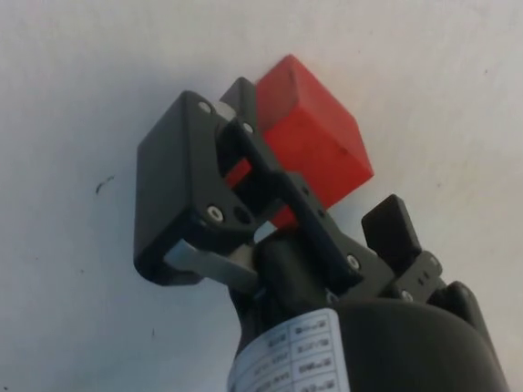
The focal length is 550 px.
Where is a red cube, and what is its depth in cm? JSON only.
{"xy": [314, 138], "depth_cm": 21.9}
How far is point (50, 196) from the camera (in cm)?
30.2
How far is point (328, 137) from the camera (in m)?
0.220
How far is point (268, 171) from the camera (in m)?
0.180
